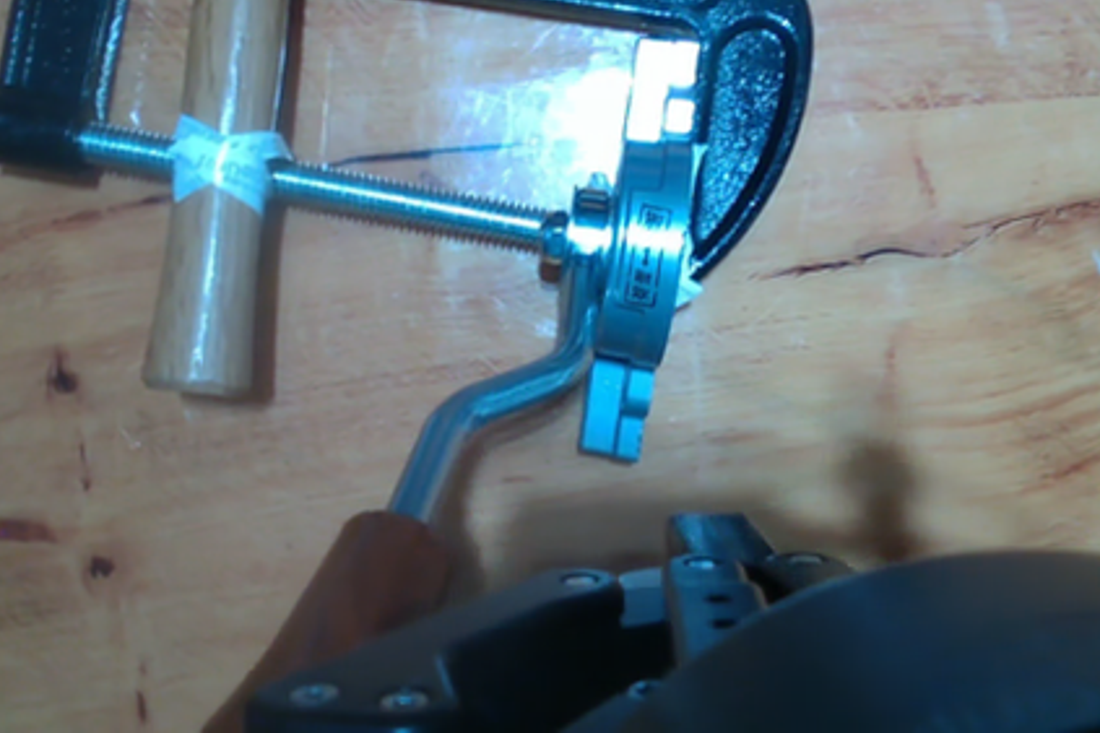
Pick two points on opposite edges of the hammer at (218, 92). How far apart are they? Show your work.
True size ≈ 3.2 cm
Edge pixels: (186, 88), (279, 101)
Size in pixels = √((279 - 186)² + (101 - 88)²) = 94 px
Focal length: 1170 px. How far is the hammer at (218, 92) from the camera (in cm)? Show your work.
Depth = focal length · true size / size in pixels = 1170 · 3.2 / 94 = 39.8 cm
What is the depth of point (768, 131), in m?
0.425
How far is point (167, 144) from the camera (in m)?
0.433
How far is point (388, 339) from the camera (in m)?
0.448
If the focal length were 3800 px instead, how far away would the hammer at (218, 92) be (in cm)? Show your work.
Depth = focal length · true size / size in pixels = 3800 · 3.2 / 94 = 129.4 cm
